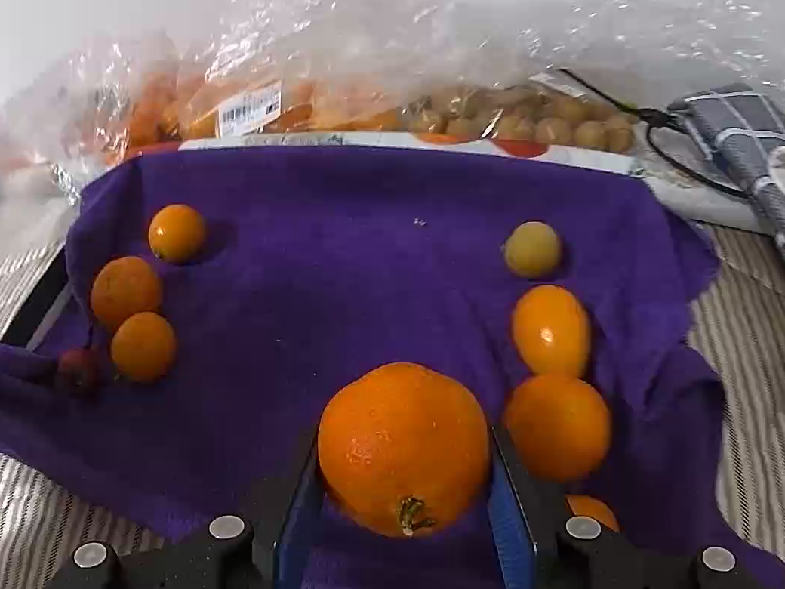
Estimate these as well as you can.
In image terms, the vertical direction the purple towel near (343, 261) must move to reach the large orange near (401, 442) is down.
the purple towel near (343, 261) is the destination; in depth from the camera, the large orange near (401, 442) goes farther
